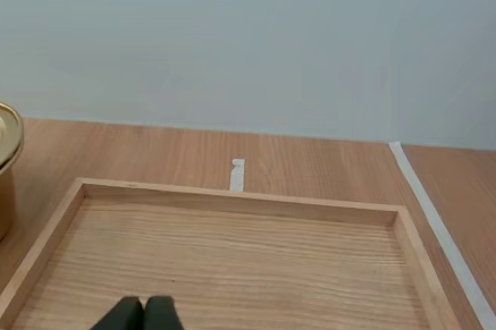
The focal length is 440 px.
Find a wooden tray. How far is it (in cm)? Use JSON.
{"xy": [226, 273], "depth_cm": 29.3}
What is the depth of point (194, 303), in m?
0.272
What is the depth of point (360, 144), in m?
0.462
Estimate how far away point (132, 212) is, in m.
0.345
